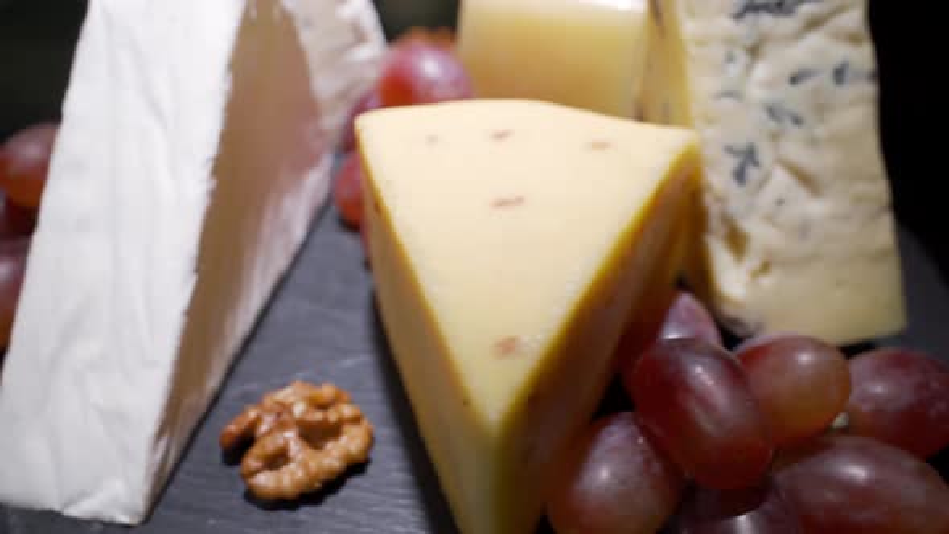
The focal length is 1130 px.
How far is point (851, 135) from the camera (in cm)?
21.3
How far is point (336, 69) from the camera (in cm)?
26.4
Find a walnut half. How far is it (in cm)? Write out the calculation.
Location: (298, 439)
Endpoints: (225, 451), (367, 420)
Apparent span = √((367 − 225)² + (451 − 420)²) = 145 px
Real span ≈ 2.6 cm
Depth = focal length × real span / apparent span = 1130 × 2.6 / 145 = 20.3 cm
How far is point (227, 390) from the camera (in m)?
0.223
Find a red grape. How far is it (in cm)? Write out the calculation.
Location: (702, 412)
Endpoints: (653, 346), (755, 481)
Apparent span = √((755 − 653)² + (481 − 346)²) = 169 px
Real span ≈ 2.6 cm
Depth = focal length × real span / apparent span = 1130 × 2.6 / 169 = 17.4 cm
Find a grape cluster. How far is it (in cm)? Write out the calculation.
Location: (399, 87)
Endpoints: (333, 201), (446, 31)
Apparent span = √((446 − 333)² + (201 − 31)²) = 204 px
Real span ≈ 4.5 cm
Depth = focal length × real span / apparent span = 1130 × 4.5 / 204 = 24.9 cm
